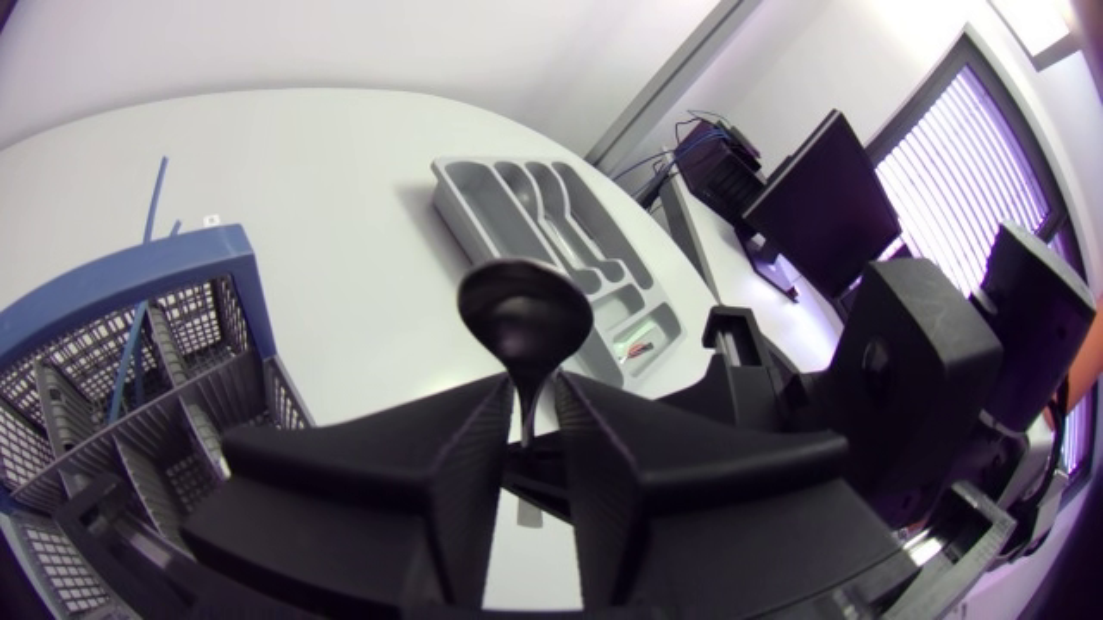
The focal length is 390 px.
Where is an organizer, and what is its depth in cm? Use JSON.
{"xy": [554, 226], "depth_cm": 60.3}
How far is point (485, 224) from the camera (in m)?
0.519
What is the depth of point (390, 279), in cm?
38.5
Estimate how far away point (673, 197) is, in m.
1.183
